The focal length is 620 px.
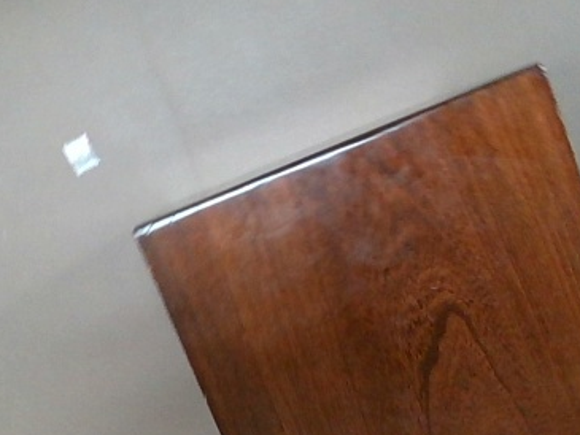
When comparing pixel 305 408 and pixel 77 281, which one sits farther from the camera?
pixel 77 281

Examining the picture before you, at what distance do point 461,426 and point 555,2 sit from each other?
39.5 cm

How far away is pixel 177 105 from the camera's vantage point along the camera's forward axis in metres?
0.556

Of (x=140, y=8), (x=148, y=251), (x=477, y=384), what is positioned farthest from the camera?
(x=140, y=8)

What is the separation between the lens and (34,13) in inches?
21.13

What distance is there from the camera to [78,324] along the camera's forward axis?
22.22 inches

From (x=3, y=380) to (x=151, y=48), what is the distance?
344 millimetres

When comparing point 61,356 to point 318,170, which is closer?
point 318,170

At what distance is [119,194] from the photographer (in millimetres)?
558

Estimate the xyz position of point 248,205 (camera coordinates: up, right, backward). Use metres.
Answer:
(0.007, -0.025, -0.361)

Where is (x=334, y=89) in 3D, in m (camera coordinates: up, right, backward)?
(0.115, 0.039, -0.567)

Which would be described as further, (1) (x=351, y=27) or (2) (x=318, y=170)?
(1) (x=351, y=27)

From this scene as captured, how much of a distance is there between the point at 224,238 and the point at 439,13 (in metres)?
0.332

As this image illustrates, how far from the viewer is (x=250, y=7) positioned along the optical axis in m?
0.554

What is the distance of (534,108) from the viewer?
37.1 centimetres

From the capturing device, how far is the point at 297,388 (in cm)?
37.3

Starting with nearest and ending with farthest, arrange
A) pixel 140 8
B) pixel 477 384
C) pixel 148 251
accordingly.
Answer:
1. pixel 148 251
2. pixel 477 384
3. pixel 140 8

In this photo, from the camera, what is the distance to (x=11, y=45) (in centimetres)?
53.7

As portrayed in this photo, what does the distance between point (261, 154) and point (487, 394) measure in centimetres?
28.6

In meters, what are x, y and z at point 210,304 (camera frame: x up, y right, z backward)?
(-0.052, -0.048, -0.364)

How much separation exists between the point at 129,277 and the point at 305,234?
26.0 centimetres

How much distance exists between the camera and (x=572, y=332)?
385 millimetres

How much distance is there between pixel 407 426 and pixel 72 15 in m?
0.439
